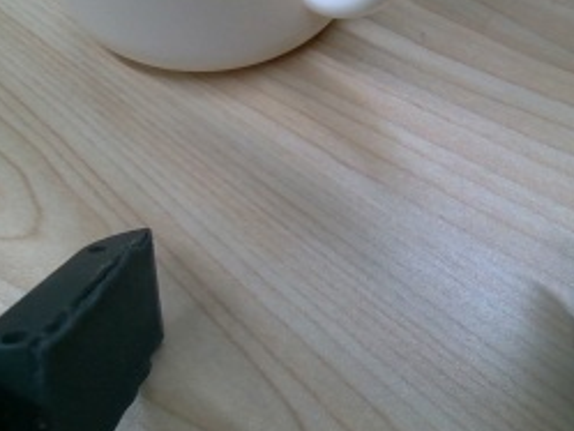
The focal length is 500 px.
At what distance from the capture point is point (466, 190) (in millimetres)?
113

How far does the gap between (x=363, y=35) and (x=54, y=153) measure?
8.6cm

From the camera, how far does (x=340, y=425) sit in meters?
0.092

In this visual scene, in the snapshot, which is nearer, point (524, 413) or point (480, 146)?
point (524, 413)

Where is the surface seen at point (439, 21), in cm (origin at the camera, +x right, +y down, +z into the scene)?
(4.3, -5.5, 13.9)

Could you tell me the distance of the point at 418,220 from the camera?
0.361ft

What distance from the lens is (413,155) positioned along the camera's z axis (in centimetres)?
11.8

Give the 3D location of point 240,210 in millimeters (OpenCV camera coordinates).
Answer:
(-10, -1, 114)

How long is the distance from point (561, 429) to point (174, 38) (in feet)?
0.379

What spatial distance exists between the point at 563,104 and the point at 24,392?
128mm

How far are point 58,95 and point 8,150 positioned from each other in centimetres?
1.9

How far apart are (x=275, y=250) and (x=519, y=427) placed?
0.059 meters

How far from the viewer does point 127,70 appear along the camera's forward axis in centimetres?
13.7

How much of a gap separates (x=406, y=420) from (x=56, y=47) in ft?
0.428

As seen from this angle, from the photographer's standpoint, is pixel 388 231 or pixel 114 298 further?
pixel 388 231

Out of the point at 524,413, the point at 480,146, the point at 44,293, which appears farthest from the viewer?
the point at 480,146

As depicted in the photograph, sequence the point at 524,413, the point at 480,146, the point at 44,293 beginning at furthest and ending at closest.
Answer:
1. the point at 480,146
2. the point at 524,413
3. the point at 44,293

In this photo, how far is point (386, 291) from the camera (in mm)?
103

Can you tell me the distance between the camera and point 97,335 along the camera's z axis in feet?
0.221

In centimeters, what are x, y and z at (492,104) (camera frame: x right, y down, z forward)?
(5.2, -2.8, 12.4)

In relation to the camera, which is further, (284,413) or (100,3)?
(100,3)

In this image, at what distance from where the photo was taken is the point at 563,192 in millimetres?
111

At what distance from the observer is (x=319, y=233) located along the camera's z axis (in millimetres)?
110
